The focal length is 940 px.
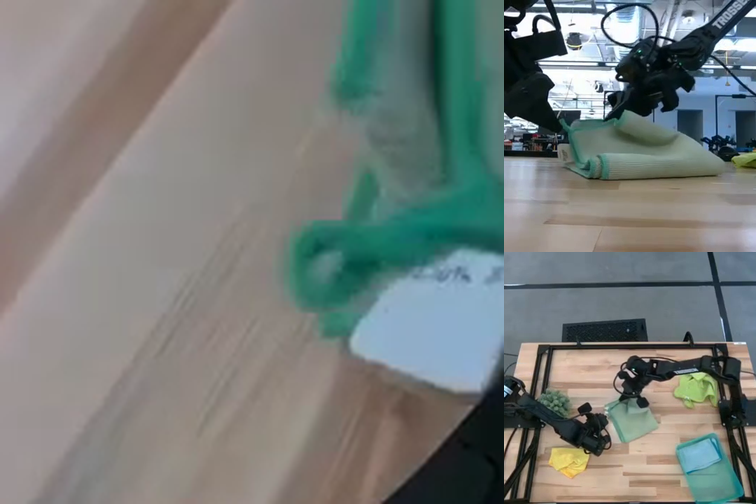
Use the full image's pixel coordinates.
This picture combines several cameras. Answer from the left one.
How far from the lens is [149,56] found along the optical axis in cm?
25.9

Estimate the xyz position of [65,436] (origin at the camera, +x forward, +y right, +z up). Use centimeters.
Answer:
(22.1, -3.8, -3.9)

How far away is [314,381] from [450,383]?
4.1 cm

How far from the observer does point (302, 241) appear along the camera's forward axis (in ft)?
0.670

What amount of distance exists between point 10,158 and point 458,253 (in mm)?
143

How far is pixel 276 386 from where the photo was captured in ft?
0.642

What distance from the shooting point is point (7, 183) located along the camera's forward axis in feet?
0.876

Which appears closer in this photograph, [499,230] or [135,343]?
[499,230]

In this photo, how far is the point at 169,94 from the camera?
248 mm

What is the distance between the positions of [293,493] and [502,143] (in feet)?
0.258

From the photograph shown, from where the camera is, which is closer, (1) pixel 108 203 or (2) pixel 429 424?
(2) pixel 429 424

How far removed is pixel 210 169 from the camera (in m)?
0.230

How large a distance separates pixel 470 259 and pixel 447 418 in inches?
1.17

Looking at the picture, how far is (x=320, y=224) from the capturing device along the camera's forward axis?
202mm

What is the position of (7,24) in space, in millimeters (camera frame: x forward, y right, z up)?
(298, -70, 67)

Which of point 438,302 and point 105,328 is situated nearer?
point 438,302

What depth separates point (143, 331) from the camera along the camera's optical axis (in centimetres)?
22.1
